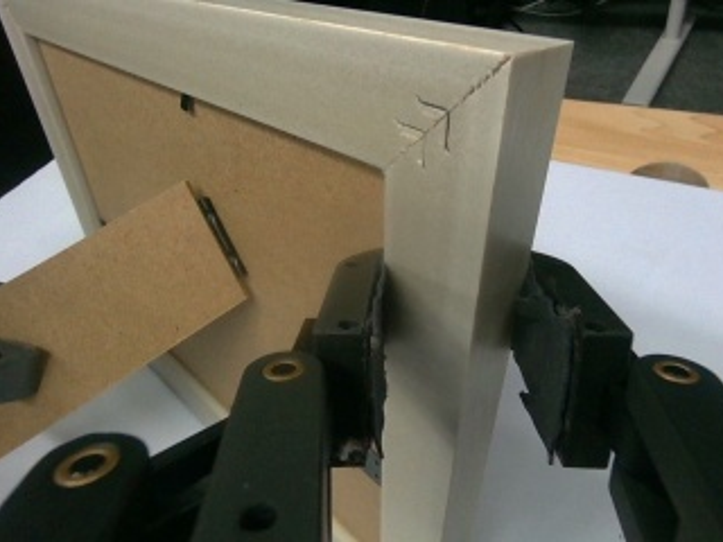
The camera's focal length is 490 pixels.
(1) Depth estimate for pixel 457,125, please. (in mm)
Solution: 75
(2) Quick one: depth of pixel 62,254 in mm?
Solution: 183
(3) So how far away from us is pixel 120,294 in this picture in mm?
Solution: 187
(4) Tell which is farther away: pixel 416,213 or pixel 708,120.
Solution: pixel 708,120
